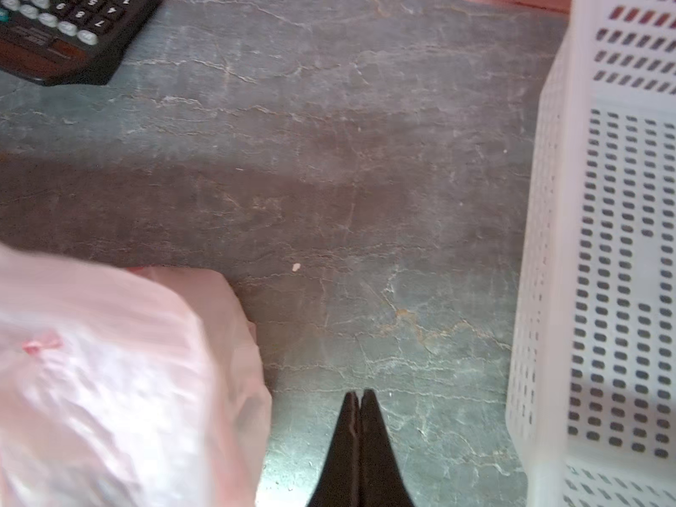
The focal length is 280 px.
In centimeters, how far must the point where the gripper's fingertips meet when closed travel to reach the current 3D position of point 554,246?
11.4

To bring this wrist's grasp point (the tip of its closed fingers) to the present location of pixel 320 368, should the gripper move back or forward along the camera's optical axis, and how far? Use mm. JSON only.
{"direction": "forward", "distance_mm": 133}

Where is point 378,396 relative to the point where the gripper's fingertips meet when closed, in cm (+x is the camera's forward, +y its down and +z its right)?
(12.6, 5.5, 2.7)

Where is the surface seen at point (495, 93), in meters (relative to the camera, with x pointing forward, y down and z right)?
(0.253, -0.139, 0.147)

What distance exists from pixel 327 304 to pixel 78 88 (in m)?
0.310

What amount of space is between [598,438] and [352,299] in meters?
0.203

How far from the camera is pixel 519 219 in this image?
0.764 ft

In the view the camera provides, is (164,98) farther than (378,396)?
Yes

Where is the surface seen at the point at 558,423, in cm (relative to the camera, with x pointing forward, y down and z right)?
(11.5, 6.7, 9.3)

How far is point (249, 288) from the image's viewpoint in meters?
0.243

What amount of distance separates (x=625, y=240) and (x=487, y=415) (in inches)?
6.89

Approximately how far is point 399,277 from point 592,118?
215 millimetres

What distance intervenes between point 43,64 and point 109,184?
0.340 feet

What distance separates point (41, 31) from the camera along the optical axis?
0.268m

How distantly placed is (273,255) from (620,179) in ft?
0.980

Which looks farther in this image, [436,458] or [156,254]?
[156,254]

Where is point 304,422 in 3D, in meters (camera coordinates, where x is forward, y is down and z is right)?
(0.223, 0.121, -0.025)

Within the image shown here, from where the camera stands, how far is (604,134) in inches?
9.05

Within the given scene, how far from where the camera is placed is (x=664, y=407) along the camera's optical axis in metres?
0.198

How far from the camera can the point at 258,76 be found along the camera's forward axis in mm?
274

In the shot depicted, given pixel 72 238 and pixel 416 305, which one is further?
pixel 72 238

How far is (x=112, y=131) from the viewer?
276 millimetres

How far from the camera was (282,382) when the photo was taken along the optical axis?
0.229 metres

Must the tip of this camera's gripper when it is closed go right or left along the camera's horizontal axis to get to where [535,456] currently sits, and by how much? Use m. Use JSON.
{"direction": "right", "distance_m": 0.078}

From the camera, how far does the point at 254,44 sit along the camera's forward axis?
280 mm
